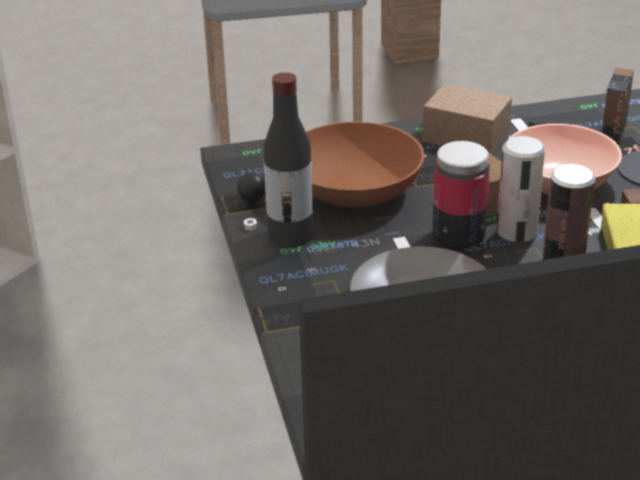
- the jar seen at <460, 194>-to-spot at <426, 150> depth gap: 0.27 m.
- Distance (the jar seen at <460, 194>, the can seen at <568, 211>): 0.14 m.
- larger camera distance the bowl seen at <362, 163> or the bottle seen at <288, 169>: The bowl.
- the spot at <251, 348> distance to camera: 2.62 m.
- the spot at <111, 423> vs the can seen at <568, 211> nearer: The can seen at <568, 211>.
